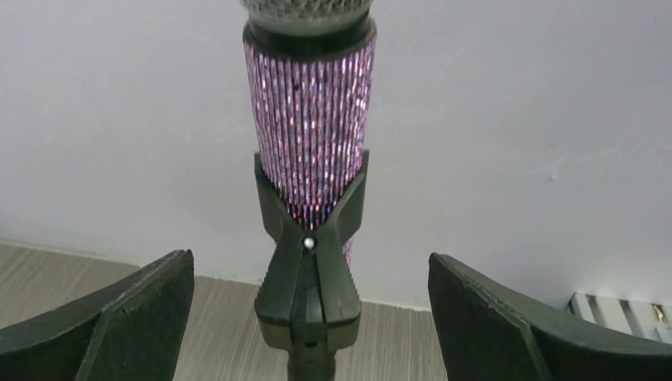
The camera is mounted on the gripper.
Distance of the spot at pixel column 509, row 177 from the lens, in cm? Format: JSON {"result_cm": 35.8}
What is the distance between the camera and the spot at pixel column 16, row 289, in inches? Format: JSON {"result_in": 15.5}
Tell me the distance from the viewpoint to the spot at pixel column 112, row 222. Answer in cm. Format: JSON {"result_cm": 44.4}
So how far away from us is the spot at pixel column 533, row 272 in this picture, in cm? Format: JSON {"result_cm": 41.8}
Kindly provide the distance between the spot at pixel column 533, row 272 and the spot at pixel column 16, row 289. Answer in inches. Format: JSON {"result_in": 19.5}
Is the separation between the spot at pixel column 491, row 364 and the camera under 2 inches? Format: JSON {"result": false}
